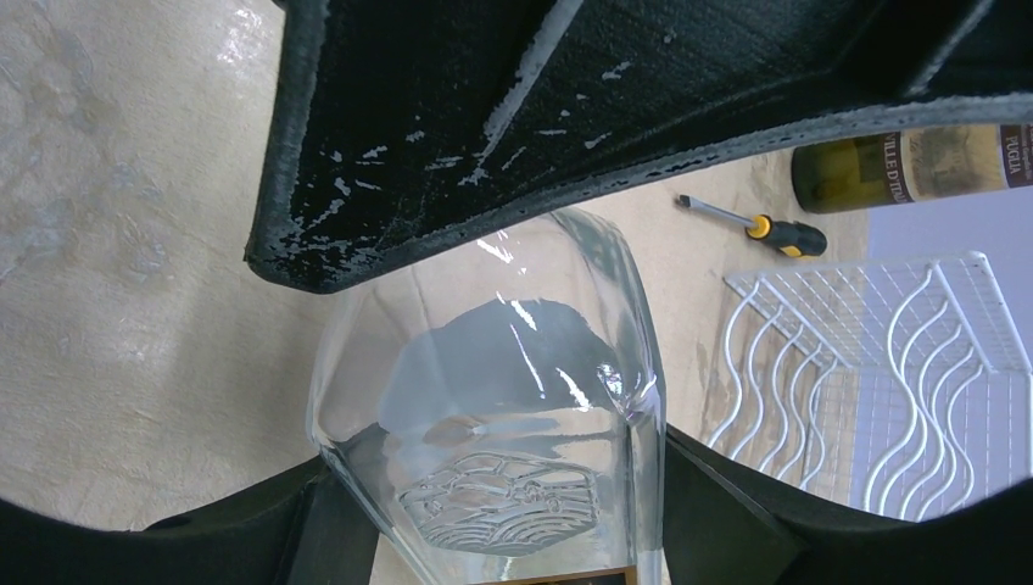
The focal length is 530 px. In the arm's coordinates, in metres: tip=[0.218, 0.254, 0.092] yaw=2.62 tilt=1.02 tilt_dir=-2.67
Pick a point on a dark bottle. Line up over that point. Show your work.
Dark bottle: at (931, 163)
Spot straight below the gripper: (376, 400)
Error right in the image ~ 0.404 m
Error up in the image ~ 0.155 m
Image right, in the arm's axes = (cos(yaw), sin(yaw)) = (cos(2.62), sin(2.62)) = (-0.867, 0.498)
Image up, in the arm's axes = (-sin(yaw), cos(yaw)) = (-0.498, -0.867)
Move = error right * image right + error up * image up = 0.404 * (-0.867, 0.498) + 0.155 * (-0.498, -0.867) = (-0.427, 0.067) m
New position = tip + move = (0.218, 0.254) + (-0.427, 0.067) = (-0.209, 0.321) m
Length of the move = sqrt((-0.427)**2 + 0.067**2) = 0.432 m
Already lined up (within 0.02 m)? 0.432 >= 0.02, so no
